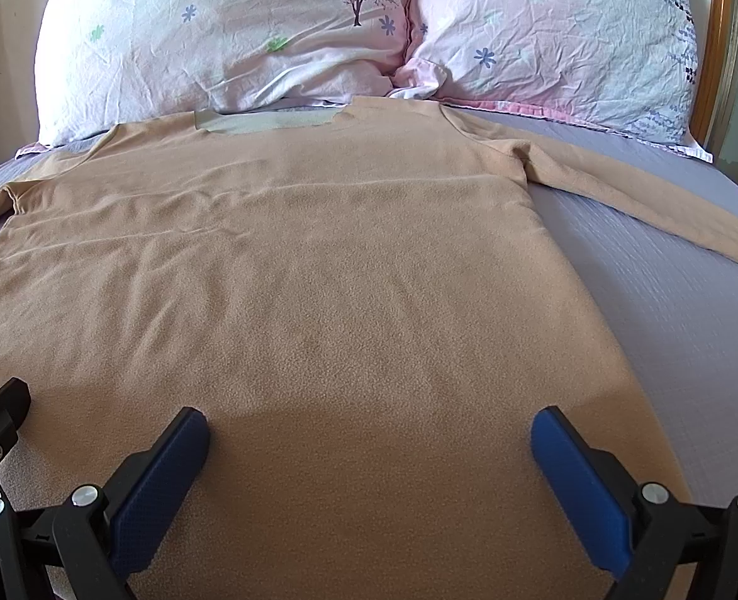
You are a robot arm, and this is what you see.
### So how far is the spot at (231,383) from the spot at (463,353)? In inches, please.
Around 3in, point to point.

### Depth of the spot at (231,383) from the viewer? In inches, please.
Depth: 5in.

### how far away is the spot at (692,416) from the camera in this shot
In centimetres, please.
Roughly 11cm.

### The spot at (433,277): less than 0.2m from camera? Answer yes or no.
yes

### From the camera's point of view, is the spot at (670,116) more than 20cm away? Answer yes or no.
yes

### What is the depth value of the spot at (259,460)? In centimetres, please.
10cm from the camera.

